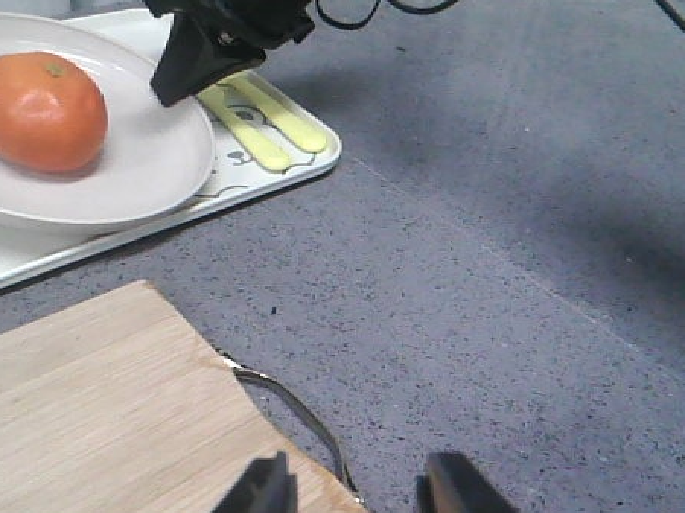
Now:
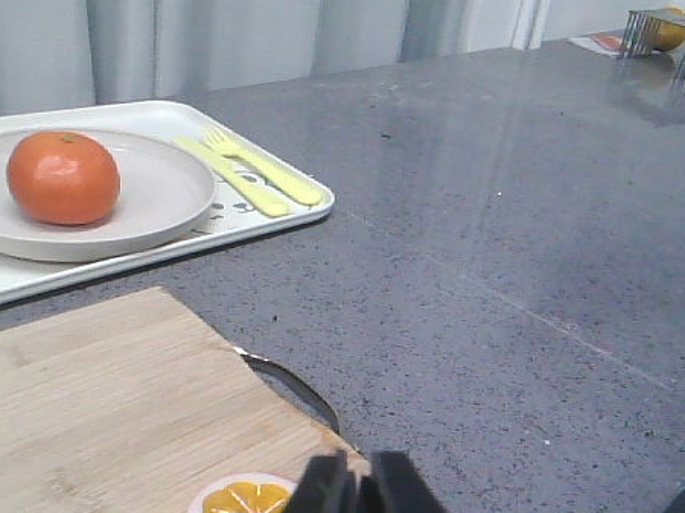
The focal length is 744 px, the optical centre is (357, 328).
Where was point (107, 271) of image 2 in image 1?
[88, 254]
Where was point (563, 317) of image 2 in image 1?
[592, 301]
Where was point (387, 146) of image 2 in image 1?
[401, 64]
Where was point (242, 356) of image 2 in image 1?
[236, 374]
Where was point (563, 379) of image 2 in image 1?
[590, 387]
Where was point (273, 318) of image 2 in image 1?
[271, 311]
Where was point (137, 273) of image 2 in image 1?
[121, 251]
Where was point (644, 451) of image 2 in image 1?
[674, 482]
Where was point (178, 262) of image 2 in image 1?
[167, 236]
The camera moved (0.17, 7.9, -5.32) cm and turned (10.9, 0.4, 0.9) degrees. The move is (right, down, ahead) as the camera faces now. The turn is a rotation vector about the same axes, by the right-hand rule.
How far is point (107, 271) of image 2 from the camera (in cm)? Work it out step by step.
Same point in image 1: (88, 254)
Lens distortion: small
With the camera's turn undone = (88, 254) rotated by (-10.9, -0.4, -0.9) degrees = (82, 400)
Disparity in y = 400 - 271 = 129 px
Pixels from centre = 400 - 328 = 72 px
Depth = (focal length · move down - pixels from centre · move ahead) / disparity = (744 · 7.9 - 72 · (-5.32)) / 129 = (5877.6 - (-383.04)) / 129 = 6260.64 / 129 = 48.5 cm
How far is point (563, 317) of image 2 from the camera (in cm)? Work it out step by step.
Same point in image 1: (592, 301)
Lens distortion: small
With the camera's turn undone = (592, 301) rotated by (-10.9, -0.4, -0.9) degrees = (589, 440)
Disparity in y = 440 - 317 = 123 px
Pixels from centre = 440 - 328 = 112 px
Depth = (focal length · move down - pixels from centre · move ahead) / disparity = (744 · 7.9 - 112 · (-5.32)) / 123 = (5877.6 - (-595.84)) / 123 = 6473.44 / 123 = 52.6 cm
